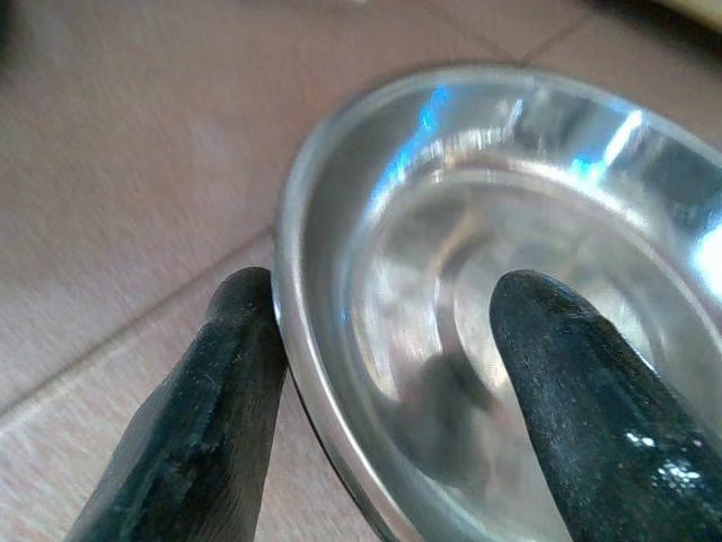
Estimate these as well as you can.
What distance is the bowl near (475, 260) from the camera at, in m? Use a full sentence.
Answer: Along the camera's viewing axis, the bowl near (475, 260) is 0.154 metres out.
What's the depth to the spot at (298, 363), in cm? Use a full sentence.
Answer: The camera is separated from the spot at (298, 363) by 8.1 centimetres.
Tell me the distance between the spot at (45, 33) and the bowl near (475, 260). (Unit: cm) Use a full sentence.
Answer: The vector from the spot at (45, 33) to the bowl near (475, 260) has a length of 17.0 centimetres.
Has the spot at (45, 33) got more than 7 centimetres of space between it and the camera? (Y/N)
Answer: Y.
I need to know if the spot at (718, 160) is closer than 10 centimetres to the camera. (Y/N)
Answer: N.
